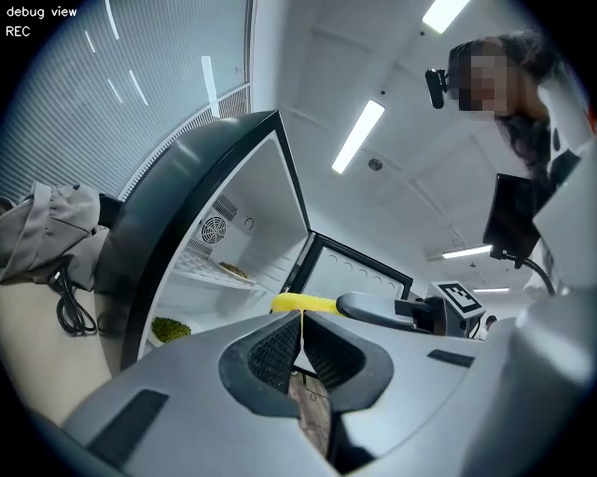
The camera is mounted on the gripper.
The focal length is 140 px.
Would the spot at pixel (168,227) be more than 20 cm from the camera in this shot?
Nope
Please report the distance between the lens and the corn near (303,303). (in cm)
Approx. 15.1 cm
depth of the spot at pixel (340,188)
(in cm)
Approx. 274.2 cm
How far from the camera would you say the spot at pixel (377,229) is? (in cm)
Approx. 290.2 cm
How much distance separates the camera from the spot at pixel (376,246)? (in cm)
Approx. 289.3 cm
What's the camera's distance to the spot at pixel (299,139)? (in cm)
Approx. 213.8 cm
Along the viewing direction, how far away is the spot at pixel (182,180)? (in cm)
Approx. 12.2 cm
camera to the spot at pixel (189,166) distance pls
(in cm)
Approx. 13.1 cm
